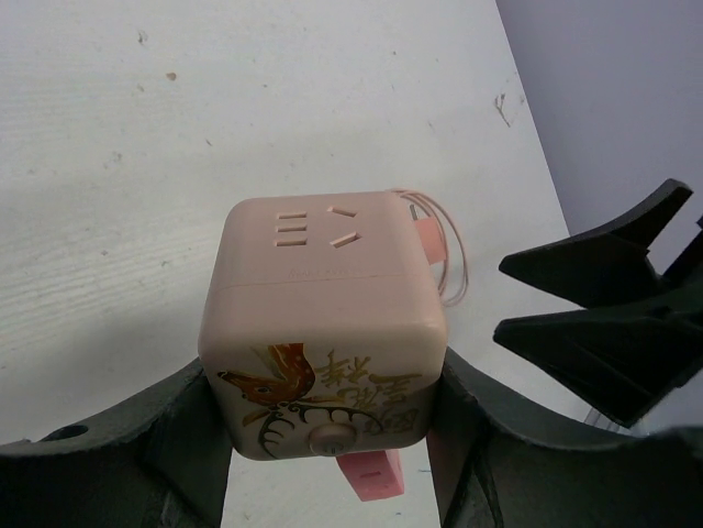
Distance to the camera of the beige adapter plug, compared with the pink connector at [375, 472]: closer.
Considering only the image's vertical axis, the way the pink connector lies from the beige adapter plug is down.
